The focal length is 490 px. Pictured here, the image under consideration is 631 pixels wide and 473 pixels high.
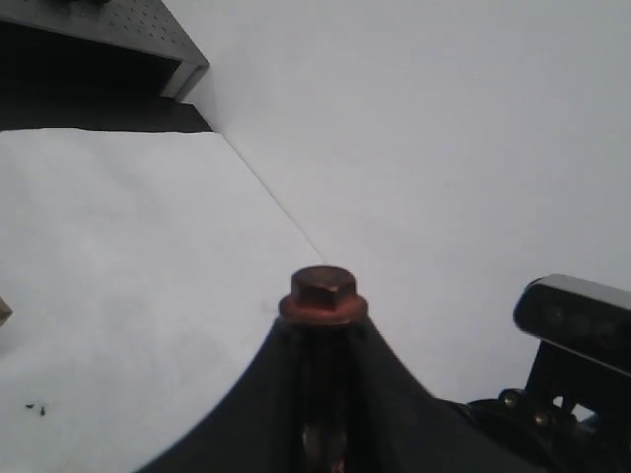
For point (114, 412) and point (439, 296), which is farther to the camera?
point (439, 296)

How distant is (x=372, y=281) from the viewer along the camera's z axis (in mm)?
718

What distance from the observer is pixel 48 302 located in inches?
15.47

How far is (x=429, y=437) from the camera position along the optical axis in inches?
2.67

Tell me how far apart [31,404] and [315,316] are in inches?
12.63

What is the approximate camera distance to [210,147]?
0.751 metres

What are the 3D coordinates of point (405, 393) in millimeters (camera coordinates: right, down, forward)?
(15, 29, 81)

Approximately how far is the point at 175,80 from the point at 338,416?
0.749m

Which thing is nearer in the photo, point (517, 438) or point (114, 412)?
point (517, 438)

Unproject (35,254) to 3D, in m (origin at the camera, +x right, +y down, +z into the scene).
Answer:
(-0.235, 0.033, 0.412)

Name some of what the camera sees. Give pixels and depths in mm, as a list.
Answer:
- copper bolt [323,295]: 104 mm

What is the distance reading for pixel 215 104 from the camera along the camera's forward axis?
0.805m

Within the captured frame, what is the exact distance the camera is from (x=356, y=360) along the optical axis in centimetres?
9.3

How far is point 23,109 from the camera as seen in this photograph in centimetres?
51.3

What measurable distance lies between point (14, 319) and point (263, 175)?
462 millimetres

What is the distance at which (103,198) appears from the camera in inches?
20.17

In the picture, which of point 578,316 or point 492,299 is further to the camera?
point 492,299

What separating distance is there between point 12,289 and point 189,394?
168 millimetres
